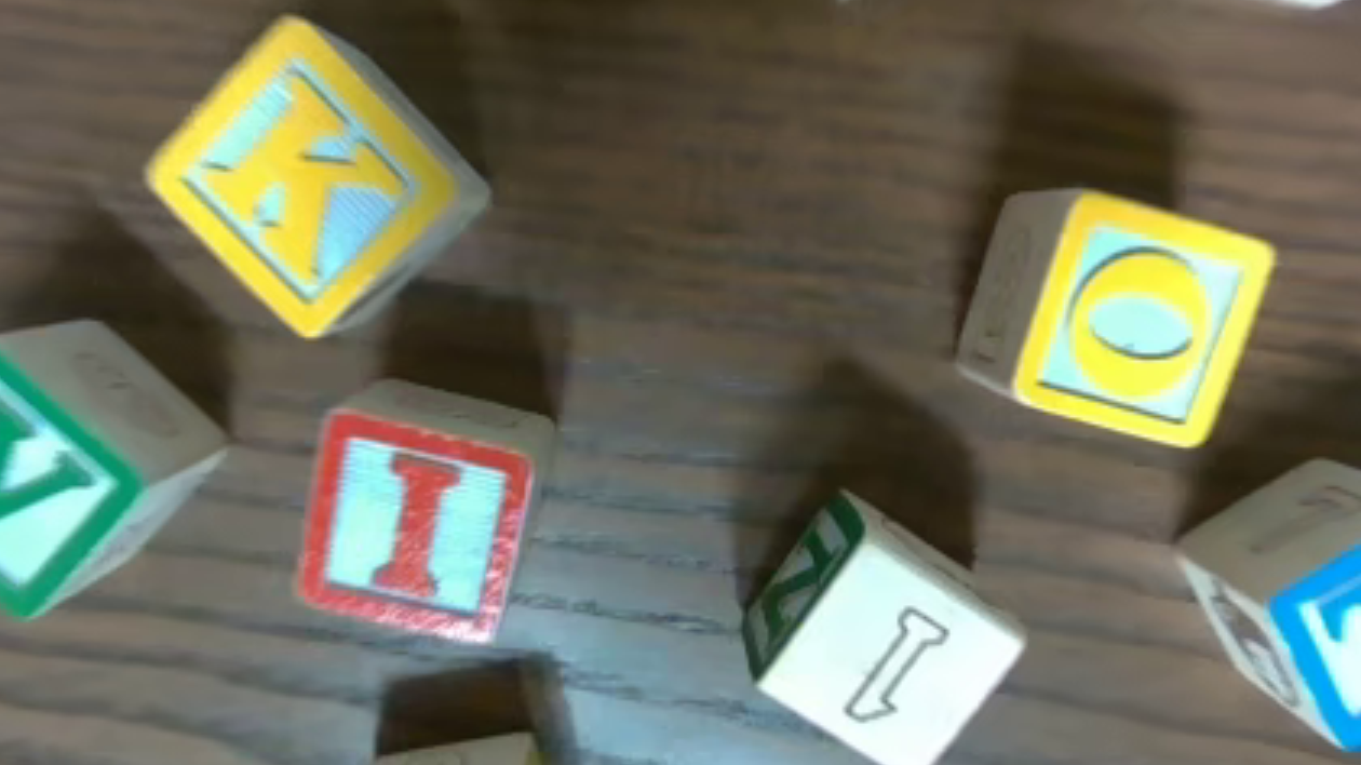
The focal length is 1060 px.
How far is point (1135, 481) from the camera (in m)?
0.181
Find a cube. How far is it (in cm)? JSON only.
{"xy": [879, 646], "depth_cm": 15.5}
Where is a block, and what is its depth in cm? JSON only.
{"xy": [53, 455], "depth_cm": 14.6}
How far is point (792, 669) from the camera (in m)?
0.156
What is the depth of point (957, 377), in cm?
17.6
